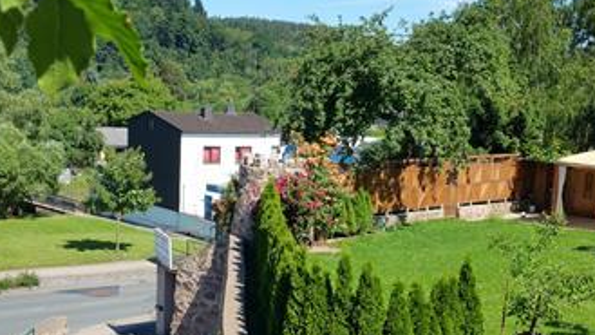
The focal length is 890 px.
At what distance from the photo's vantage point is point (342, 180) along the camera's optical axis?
22387 millimetres

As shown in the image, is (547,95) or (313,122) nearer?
(313,122)

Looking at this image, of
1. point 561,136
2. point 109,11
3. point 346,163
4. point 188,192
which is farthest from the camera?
point 188,192

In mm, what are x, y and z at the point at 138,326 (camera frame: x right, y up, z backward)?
(-5253, -5255, -29266)

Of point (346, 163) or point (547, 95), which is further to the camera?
point (547, 95)

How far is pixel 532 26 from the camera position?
36467 mm

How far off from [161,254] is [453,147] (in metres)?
8.71

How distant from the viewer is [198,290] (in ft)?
72.4

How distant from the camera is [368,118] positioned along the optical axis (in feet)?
81.2

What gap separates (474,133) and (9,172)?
115 feet

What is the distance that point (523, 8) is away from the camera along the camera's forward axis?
3661cm

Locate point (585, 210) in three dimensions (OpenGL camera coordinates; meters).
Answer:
(9.04, -1.36, -27.72)

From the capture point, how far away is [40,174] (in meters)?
57.0

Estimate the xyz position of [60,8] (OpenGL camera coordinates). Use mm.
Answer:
(-296, 198, -1134)

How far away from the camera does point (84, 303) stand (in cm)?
3554

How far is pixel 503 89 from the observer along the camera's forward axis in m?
28.2

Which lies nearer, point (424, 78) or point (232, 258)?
point (232, 258)

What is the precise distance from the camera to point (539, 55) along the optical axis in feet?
120

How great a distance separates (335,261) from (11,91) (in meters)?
54.8

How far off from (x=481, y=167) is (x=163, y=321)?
10871 millimetres

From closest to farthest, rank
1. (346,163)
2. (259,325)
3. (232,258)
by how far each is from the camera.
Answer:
1. (259,325)
2. (232,258)
3. (346,163)

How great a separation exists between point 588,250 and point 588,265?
7.38 feet

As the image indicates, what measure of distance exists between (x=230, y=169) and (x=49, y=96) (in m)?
61.6
